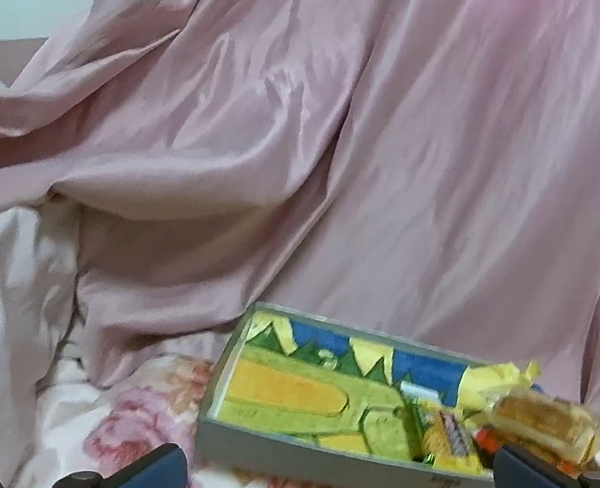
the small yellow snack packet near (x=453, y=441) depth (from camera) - 356 mm.
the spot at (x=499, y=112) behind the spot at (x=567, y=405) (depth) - 246 mm.
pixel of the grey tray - (x=272, y=455)
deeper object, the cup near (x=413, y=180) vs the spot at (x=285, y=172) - No cup visible.
